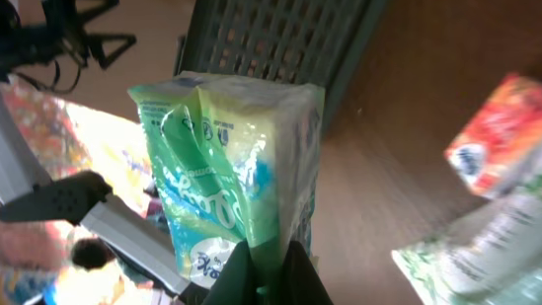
1. What distance separates the spot at pixel x=266, y=22 from the camera? Give it in millimetres.
Approximately 473 millimeters.
2. How far is it from the spot at pixel x=396, y=25 over to the spot at pixel x=40, y=252? Give it in millimetres.
approx 3716 millimeters
3. Estimate how far the spot at pixel x=347, y=114 lies from the spot at pixel x=540, y=252 in the physical scene. Give it in millimetres.
roughly 359 millimeters
